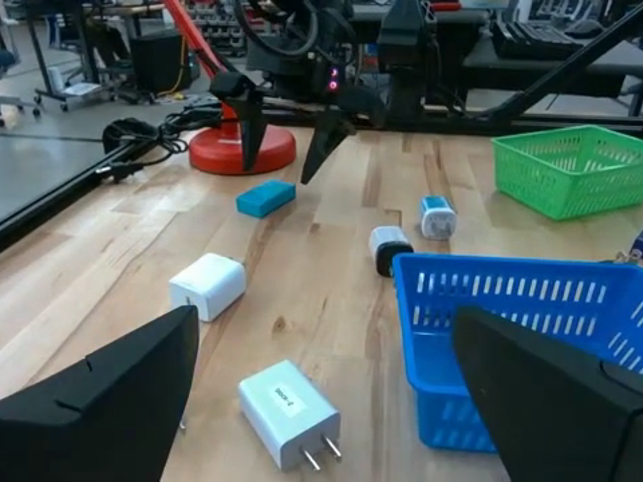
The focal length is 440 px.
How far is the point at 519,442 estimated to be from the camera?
0.277 ft

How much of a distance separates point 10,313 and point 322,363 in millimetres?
237

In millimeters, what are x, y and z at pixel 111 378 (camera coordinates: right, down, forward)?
(-33, 21, 65)

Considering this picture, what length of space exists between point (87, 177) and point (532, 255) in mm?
477

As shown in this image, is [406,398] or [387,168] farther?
[387,168]

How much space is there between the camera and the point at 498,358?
0.296 feet

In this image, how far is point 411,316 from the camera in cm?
29.7

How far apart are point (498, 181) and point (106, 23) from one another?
188.75 inches

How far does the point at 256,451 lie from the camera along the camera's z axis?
0.223 metres

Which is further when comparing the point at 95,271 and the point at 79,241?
the point at 79,241

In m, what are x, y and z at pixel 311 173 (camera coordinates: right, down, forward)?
(-0.011, -0.069, 0.447)

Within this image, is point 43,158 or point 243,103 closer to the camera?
point 243,103

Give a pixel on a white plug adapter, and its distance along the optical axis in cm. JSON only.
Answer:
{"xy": [288, 411], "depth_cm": 21.6}

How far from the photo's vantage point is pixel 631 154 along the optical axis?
0.505 meters

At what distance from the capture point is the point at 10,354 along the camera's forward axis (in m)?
0.273

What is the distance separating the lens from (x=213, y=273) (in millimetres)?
308

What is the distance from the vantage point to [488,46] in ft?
3.337

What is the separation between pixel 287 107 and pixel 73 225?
441 millimetres
